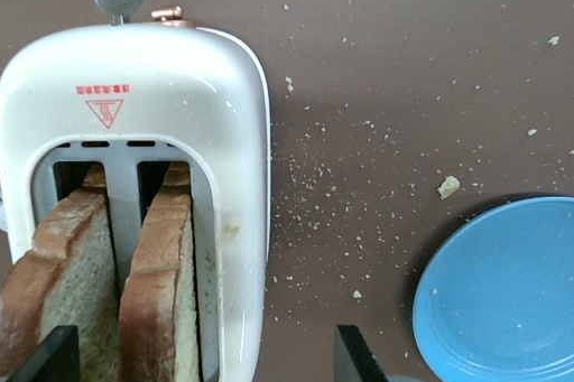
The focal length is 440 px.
If this photo were flipped left-to-right, on which side would the bread at pixel column 158, row 311 appear, right or left?
A) left
B) right
-> B) right
Sliding the blue plate at pixel column 502, row 303 straight sideways out of the frame, which way is the longer trip, right or left?
A) left
B) right
-> A) left
If you read the photo like a line of English text, does the bread at pixel column 158, row 311 come after or before the middle?
A) after
B) before
-> B) before
